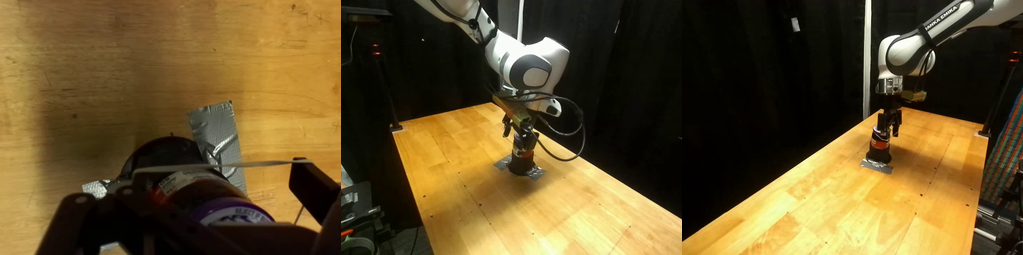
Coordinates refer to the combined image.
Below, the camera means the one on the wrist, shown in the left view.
pixel (135, 187) depth from viewpoint: 0.120 m
pixel (234, 31) range from camera: 0.254 m
pixel (260, 197) vs pixel (154, 148) farther: pixel (260, 197)
pixel (105, 175) camera range: 0.246 m
depth at pixel (9, 78): 0.219 m
pixel (258, 103) depth estimate: 0.270 m
point-to-point distance pixel (234, 31)–pixel (154, 148): 0.138 m
